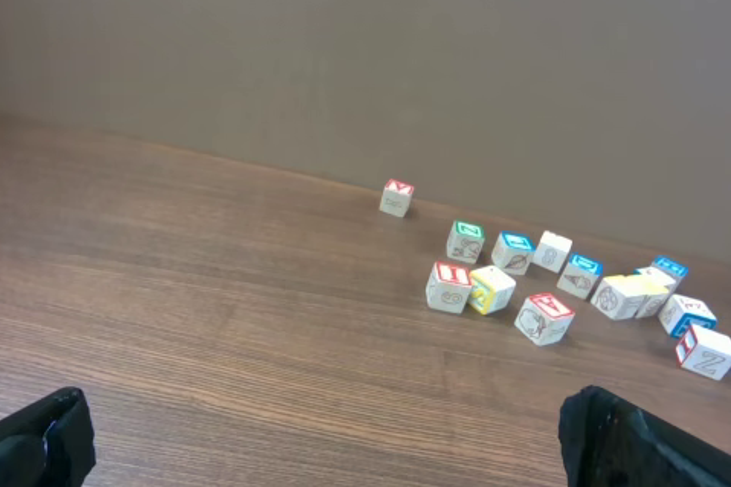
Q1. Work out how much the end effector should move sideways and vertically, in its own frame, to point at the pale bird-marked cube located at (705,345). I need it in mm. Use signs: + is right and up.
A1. (+308, -188)

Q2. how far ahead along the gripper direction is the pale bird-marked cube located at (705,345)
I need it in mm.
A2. 258

